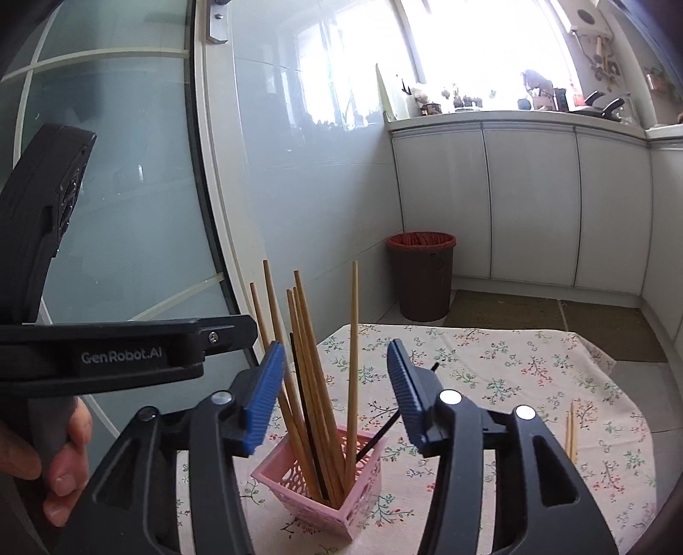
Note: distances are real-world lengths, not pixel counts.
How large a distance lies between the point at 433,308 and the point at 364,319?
0.267 meters

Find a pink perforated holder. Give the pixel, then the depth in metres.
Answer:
(299, 485), 0.188 metres

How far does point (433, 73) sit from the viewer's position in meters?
1.221

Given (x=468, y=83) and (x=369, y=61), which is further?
(x=468, y=83)

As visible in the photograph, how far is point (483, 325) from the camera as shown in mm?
835

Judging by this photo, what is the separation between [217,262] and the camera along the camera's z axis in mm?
352

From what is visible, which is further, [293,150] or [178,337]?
[293,150]

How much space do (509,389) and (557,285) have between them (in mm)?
879

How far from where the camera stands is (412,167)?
39.63 inches

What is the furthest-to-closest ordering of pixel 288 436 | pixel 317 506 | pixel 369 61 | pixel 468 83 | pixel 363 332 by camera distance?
pixel 468 83 > pixel 369 61 > pixel 363 332 > pixel 288 436 > pixel 317 506

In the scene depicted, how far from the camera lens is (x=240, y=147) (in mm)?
344

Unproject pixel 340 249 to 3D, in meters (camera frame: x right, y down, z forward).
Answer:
(0.010, -0.099, 0.781)

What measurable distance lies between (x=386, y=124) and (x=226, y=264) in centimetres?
96.0

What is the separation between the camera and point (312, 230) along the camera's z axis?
0.675m

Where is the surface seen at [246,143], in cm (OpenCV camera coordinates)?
(-19.0, -29.4, 47.5)

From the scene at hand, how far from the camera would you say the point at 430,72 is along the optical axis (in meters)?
1.231

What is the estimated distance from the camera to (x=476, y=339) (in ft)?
1.266

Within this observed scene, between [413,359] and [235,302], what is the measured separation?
28.6 centimetres

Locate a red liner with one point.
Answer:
[422, 240]
